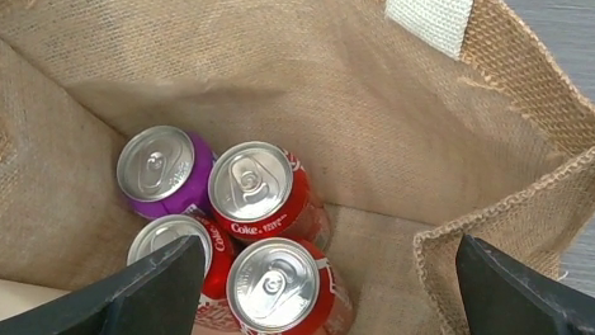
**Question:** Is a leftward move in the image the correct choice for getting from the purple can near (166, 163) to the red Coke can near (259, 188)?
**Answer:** No

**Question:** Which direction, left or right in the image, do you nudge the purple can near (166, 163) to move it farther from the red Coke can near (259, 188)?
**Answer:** Left

